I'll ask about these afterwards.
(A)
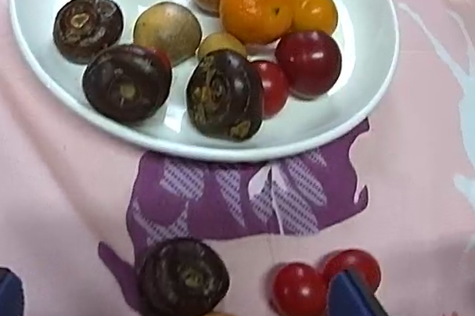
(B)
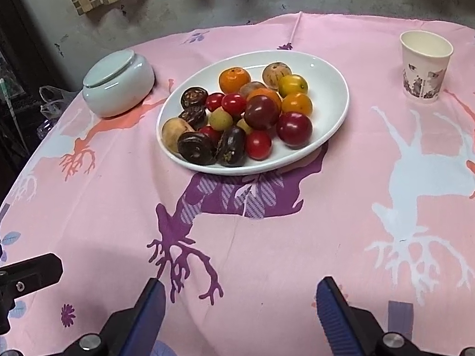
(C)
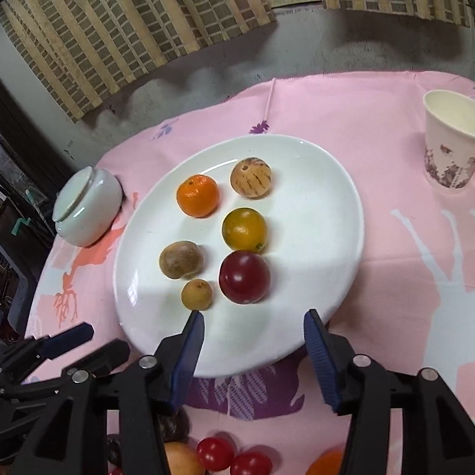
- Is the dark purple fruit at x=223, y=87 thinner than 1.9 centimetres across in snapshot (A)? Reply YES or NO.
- NO
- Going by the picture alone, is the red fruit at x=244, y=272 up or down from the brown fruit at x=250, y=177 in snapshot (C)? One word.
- Down
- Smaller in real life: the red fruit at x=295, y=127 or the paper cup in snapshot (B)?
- The red fruit
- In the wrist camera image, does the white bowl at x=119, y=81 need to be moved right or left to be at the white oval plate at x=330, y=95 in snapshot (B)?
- Right
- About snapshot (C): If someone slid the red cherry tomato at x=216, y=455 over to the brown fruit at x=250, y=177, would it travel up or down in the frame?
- Up
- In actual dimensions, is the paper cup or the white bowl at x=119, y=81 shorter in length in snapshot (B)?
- The paper cup
